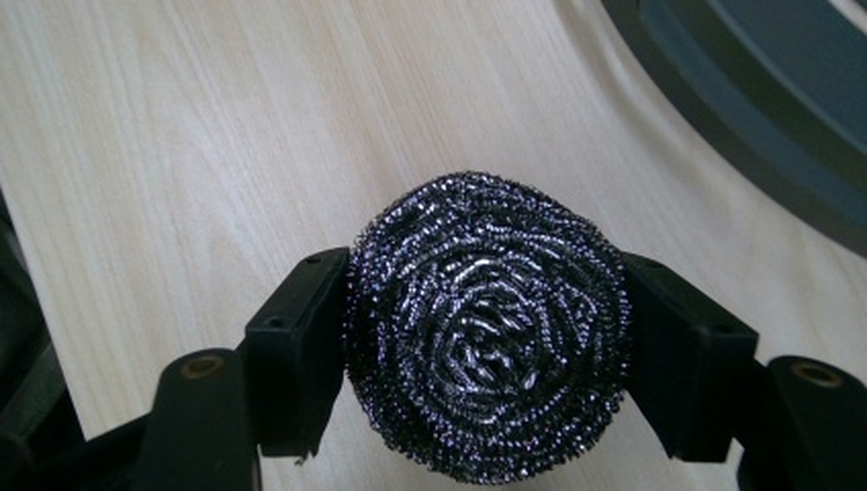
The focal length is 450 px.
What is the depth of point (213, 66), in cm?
16.7
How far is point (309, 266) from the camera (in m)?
0.09
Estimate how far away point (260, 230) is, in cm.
16.1
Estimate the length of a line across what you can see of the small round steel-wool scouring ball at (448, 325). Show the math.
True size ~ 4.7 cm
Edges: (345, 319), (629, 337)
Size in the image = sqrt((629 - 345)**2 + (337 - 319)**2) = 285 px
